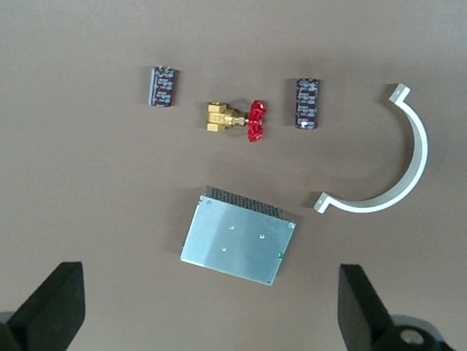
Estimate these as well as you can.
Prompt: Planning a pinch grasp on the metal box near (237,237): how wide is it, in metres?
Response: roughly 0.132m

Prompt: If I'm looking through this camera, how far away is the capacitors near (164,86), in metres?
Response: roughly 0.534m

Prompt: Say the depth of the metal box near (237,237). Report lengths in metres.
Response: roughly 0.570m

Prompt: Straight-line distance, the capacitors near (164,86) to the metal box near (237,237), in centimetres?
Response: roughly 21.8cm

